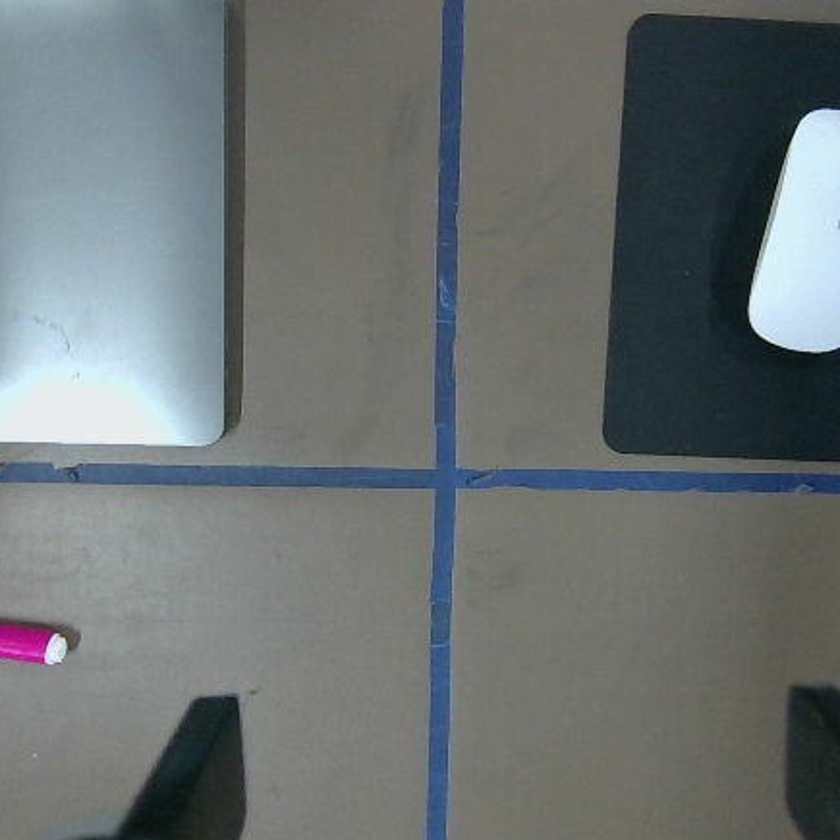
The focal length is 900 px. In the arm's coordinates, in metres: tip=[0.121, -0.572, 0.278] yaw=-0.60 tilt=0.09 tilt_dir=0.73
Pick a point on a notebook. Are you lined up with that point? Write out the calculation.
Notebook: at (24, 271)
Going straight down, the gripper lands at: (457, 491)
Error right in the picture ≈ -0.202 m
Error up in the picture ≈ 0.111 m
Picture right, in the arm's axes = (cos(yaw), sin(yaw)) = (cos(-0.60), sin(-0.60)) = (0.825, -0.565)
Picture up, in the arm's axes = (-sin(yaw), cos(yaw)) = (0.565, 0.825)
Move = error right · picture right + error up · picture up = -0.202 · (0.825, -0.565) + 0.111 · (0.565, 0.825) = (-0.104, 0.206) m
New position = tip + move = (0.121, -0.572) + (-0.104, 0.206) = (0.017, -0.366) m
Distance to move = √((-0.104)² + 0.206²) = 0.231 m
Lined up (within 0.02 m)? 0.231 ≥ 0.02, so no
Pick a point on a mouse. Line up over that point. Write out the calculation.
Mouse: at (831, 232)
Going straight down, the gripper lands at: (457, 491)
Error right in the picture ≈ 0.173 m
Error up in the picture ≈ 0.119 m
Picture right, in the arm's axes = (cos(yaw), sin(yaw)) = (cos(-0.60), sin(-0.60)) = (0.825, -0.565)
Picture up, in the arm's axes = (-sin(yaw), cos(yaw)) = (0.565, 0.825)
Move = error right · picture right + error up · picture up = 0.173 · (0.825, -0.565) + 0.119 · (0.565, 0.825) = (0.210, 0.000) m
New position = tip + move = (0.121, -0.572) + (0.210, 0.000) = (0.331, -0.572) m
Distance to move = √(0.210² + 0.000²) = 0.210 m
Lined up already (within 0.02 m)? 0.210 ≥ 0.02, so no
